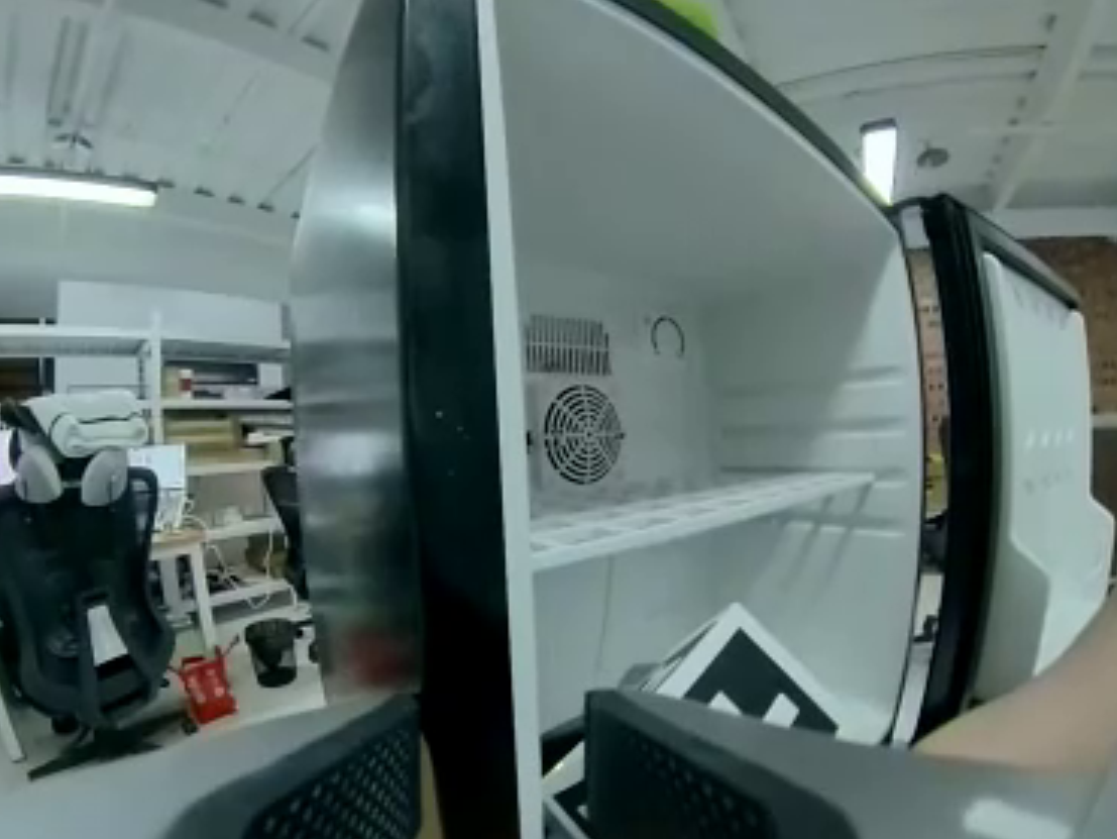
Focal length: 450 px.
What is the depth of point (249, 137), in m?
2.141
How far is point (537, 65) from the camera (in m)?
0.139
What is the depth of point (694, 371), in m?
0.443
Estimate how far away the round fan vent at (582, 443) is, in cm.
36.9
